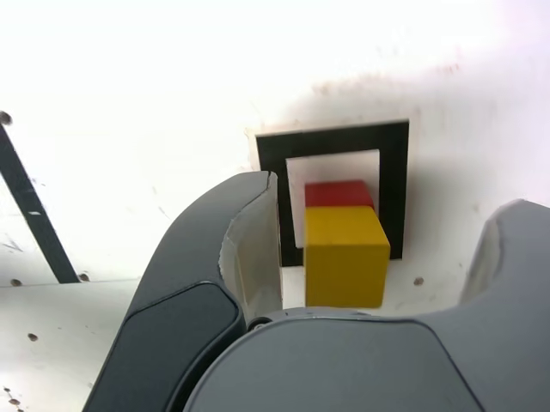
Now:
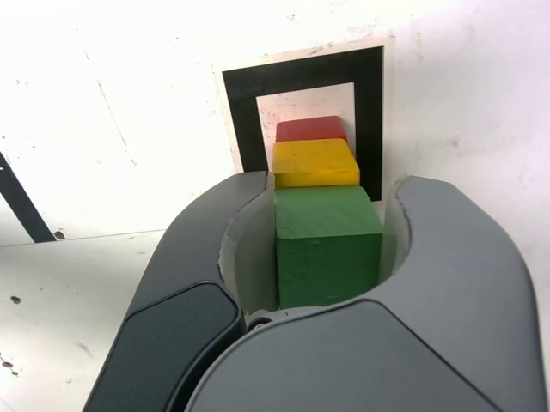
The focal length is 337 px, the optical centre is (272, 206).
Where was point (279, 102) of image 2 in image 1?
[308, 165]
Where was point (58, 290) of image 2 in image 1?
[75, 330]
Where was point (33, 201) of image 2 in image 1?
[62, 244]
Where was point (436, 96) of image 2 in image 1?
[459, 165]
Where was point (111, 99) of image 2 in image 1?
[148, 155]
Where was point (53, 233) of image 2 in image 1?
[78, 275]
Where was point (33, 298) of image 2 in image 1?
[50, 336]
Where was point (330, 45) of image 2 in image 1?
[359, 116]
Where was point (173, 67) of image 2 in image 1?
[209, 129]
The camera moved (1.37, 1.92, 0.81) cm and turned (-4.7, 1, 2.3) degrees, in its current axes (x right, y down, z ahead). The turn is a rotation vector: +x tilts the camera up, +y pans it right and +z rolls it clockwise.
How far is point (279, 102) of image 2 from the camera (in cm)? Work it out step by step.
Same point in image 1: (308, 165)
Lens distortion: small
Corrected for the turn = (308, 165) rotated by (4.7, -1, -2.3) degrees = (300, 135)
Disparity in y = 135 − 102 = 33 px
Pixels from centre = 135 − 206 = -71 px
Depth = (focal length × move down − pixels from centre × move ahead) / disparity = (337 × 1.92 − (-71) × 0.81) / 33 = (647.04 − (-57.51)) / 33 = 704.55 / 33 = 21.3 cm
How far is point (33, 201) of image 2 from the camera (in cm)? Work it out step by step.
Same point in image 1: (62, 244)
Lens distortion: small
Corrected for the turn = (62, 244) rotated by (4.7, -1, -2.3) degrees = (56, 225)
Disparity in y = 225 − 201 = 24 px
Pixels from centre = 225 − 206 = 19 px
Depth = (focal length × move down − pixels from centre × move ahead) / disparity = (337 × 1.92 − 19 × 0.81) / 24 = (647.04 − 15.39) / 24 = 631.65 / 24 = 26.3 cm
